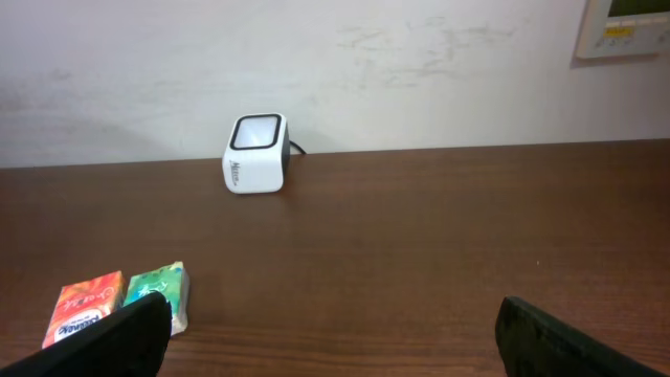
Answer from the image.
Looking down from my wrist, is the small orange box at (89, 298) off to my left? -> yes
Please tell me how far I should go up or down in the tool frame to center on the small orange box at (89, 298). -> down by 15 cm
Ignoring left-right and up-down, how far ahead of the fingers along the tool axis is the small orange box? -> approximately 17 cm
